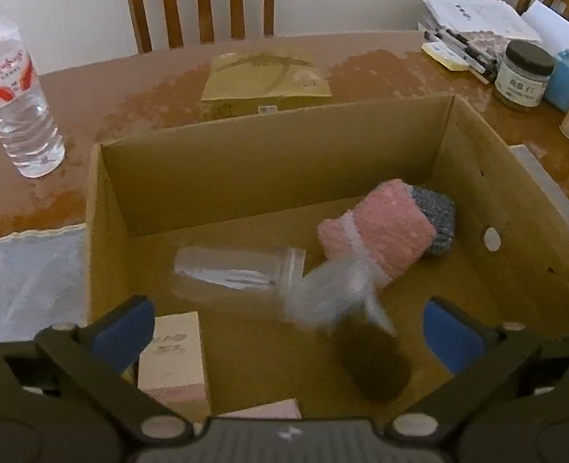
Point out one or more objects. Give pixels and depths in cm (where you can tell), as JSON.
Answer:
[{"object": "clear plastic jar", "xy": [232, 276]}, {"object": "water bottle", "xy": [7, 83]}, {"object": "cardboard box", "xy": [533, 215], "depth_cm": 26.7}, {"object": "dark-lidded jar", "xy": [522, 77], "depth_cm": 46.6}, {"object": "flat gold packet", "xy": [266, 83], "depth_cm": 40.1}, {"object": "small pinkish carton", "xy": [174, 356], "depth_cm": 26.3}]

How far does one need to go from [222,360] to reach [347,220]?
13.5 cm

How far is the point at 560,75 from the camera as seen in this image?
1.578 feet

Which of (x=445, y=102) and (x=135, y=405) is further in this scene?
(x=445, y=102)

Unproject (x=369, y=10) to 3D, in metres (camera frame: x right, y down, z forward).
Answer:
(0.252, -0.646, 1.124)

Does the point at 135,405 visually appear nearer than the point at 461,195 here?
Yes

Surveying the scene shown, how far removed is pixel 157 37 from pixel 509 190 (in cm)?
96.1

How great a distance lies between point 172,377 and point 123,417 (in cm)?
20.6

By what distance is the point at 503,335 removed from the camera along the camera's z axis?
3.72 inches

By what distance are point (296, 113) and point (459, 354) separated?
0.225 metres

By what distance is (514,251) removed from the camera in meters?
0.297

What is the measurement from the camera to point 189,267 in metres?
0.292

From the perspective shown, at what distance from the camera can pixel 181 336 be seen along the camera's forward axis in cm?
27.2

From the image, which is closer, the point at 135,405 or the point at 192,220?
the point at 135,405

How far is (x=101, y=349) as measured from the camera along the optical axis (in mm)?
102

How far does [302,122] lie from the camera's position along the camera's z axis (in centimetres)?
30.3

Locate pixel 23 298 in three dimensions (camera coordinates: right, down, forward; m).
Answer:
(-0.216, 0.059, 0.306)

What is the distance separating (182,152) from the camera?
0.294 m
